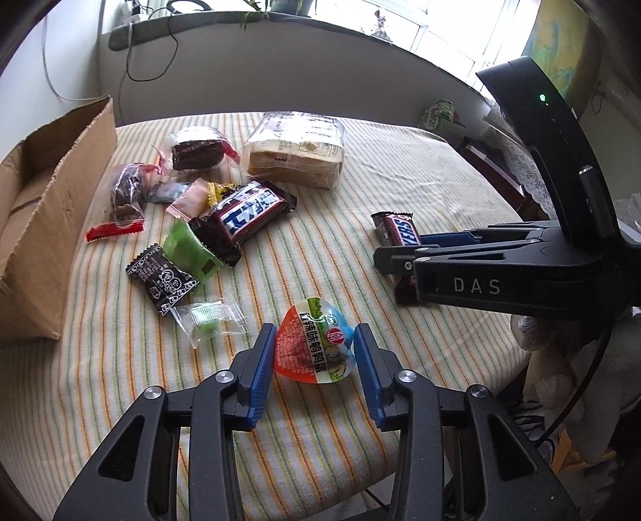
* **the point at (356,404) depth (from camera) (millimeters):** 111
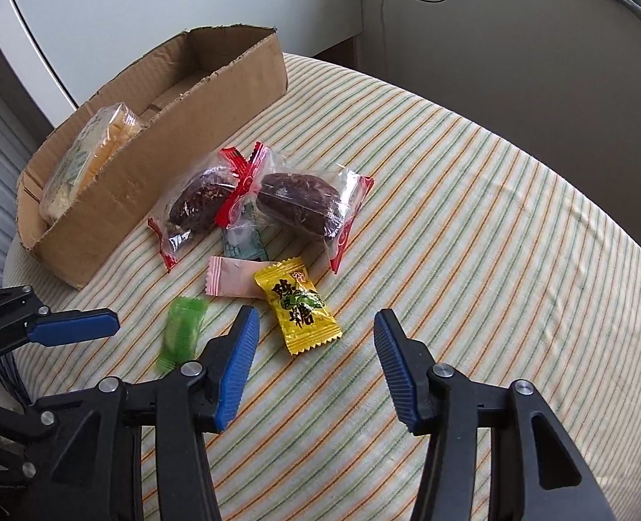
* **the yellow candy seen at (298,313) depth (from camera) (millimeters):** 138
